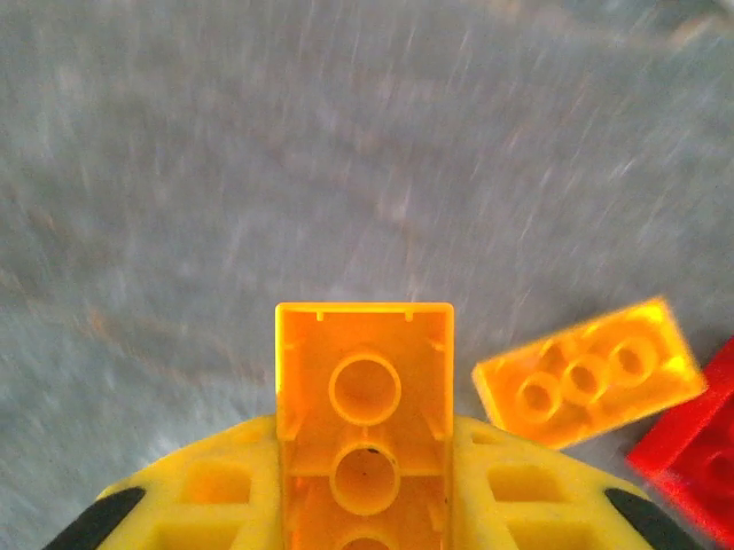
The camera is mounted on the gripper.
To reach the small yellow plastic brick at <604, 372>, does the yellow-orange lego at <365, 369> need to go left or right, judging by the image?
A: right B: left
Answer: A
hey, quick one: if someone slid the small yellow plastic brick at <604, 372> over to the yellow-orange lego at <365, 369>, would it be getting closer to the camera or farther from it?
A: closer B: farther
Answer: A
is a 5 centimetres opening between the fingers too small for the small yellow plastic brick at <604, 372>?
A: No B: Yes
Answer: A
